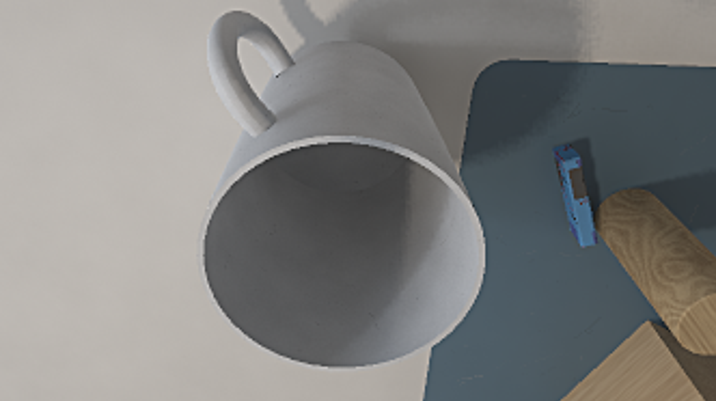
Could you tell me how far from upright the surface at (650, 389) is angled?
approximately 0°

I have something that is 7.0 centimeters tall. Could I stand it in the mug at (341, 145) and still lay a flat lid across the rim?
yes

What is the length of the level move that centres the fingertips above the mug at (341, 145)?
approximately 0.5 centimeters

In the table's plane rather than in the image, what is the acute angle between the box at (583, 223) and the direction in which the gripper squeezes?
approximately 69°

